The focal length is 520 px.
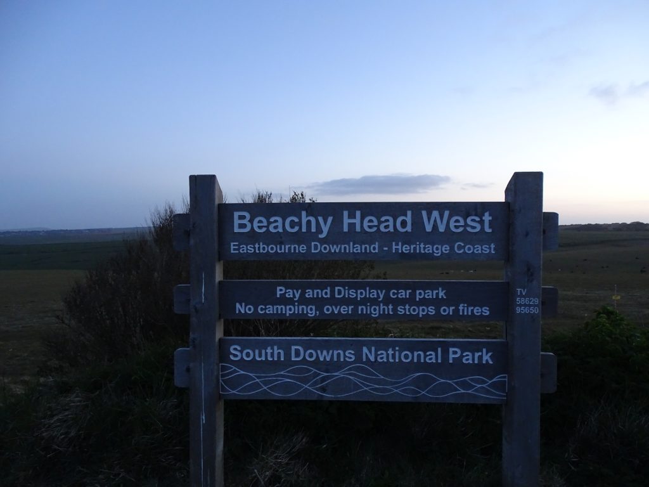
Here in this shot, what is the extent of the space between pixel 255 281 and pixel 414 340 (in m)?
1.17

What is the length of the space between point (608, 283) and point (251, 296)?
19.7 metres

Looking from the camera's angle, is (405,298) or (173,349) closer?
(405,298)

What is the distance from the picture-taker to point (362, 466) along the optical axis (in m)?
3.76

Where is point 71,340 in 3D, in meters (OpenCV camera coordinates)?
(-2.81, 1.08, 5.71)

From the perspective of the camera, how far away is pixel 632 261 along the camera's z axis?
98.1 ft

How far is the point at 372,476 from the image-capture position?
3625 millimetres

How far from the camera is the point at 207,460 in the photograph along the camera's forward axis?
3.51 metres

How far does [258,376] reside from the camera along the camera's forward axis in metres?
3.57

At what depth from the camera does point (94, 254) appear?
54750mm

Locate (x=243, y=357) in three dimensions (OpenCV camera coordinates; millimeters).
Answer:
(-561, 795, 3578)

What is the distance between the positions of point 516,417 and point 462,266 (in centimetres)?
2996

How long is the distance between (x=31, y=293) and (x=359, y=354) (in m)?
21.0

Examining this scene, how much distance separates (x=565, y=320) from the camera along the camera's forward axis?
36.2 feet

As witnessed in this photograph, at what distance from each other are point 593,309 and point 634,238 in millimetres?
48441

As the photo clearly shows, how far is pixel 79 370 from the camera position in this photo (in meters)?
5.08

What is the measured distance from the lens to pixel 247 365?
358cm

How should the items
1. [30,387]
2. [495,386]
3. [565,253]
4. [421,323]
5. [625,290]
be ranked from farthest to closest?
[565,253] → [625,290] → [421,323] → [30,387] → [495,386]

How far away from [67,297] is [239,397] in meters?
3.47

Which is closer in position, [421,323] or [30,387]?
[30,387]

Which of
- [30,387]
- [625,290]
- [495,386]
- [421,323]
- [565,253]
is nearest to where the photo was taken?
[495,386]

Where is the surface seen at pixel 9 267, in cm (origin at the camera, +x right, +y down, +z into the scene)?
(-2768, 214, 4522)

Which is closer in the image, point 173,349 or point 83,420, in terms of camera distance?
point 83,420
